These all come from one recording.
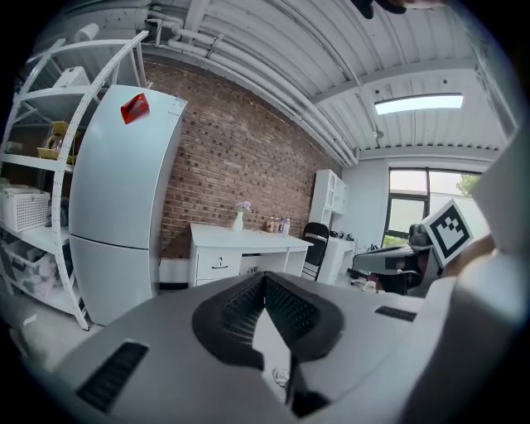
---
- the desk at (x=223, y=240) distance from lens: 0.86 meters
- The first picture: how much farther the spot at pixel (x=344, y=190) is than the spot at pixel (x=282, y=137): 0.75 meters
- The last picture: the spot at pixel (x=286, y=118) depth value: 1.69 meters
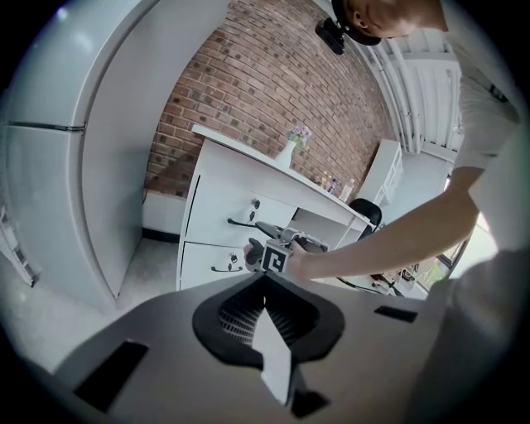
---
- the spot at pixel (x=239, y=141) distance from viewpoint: 0.72 meters
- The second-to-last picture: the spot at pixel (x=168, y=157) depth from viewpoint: 0.63 meters
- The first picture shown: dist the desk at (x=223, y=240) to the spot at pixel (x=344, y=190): 2.66 meters
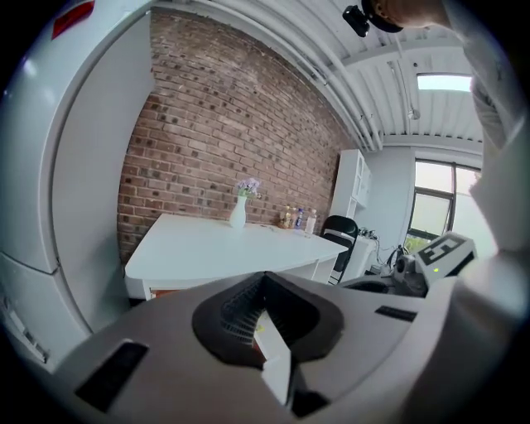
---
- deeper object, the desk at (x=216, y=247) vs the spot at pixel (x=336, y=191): the spot at pixel (x=336, y=191)
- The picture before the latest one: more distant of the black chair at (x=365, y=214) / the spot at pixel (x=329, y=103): the black chair at (x=365, y=214)
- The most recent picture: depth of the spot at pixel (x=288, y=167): 1.15 meters
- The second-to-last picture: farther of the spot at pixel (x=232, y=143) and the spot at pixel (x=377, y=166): the spot at pixel (x=377, y=166)
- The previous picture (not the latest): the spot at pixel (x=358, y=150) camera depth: 1.20 meters
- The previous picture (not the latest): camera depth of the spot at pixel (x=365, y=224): 0.82 meters
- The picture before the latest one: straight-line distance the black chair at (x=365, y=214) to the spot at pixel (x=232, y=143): 1.70 meters
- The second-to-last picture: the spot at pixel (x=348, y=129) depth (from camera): 1.00 meters
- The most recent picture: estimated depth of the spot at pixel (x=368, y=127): 1.58 meters
